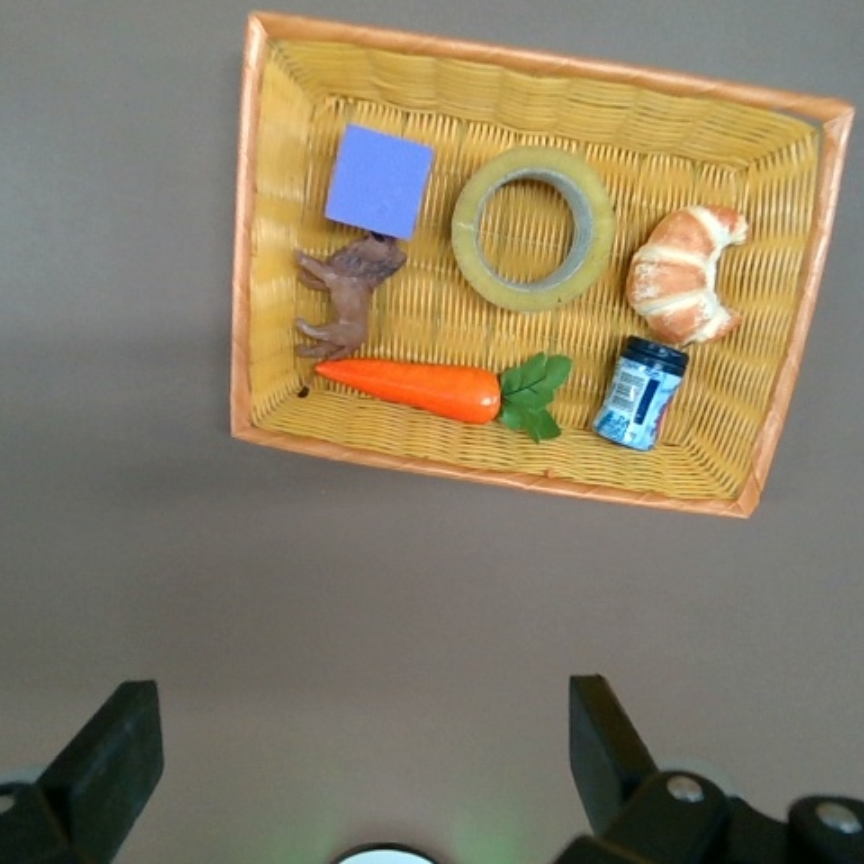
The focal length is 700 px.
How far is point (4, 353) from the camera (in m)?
0.561
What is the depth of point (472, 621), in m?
0.604
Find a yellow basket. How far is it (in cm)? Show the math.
Position in the image: (670, 139)
Edge pixels: (237, 226), (810, 312)
Apparent size = √((810 − 237)² + (312 − 226)²) = 579 px
Actual size ≈ 39.3 cm
Depth = focal length × actual size ÷ apparent size = 700 × 39.3 ÷ 579 = 47.5 cm
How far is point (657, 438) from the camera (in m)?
0.558
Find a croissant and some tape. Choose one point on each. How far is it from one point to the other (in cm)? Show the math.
Croissant: pixel (670, 288), depth ≈ 48.6 cm
Tape: pixel (562, 170), depth ≈ 46.7 cm
Gap across the image ≈ 11.0 cm
Depth gap = 48.6 − 46.7 = 1.9 cm
Distance = √(gap across the image² + depth gap²) = √(11.0² + 1.9²) = 11.2 cm
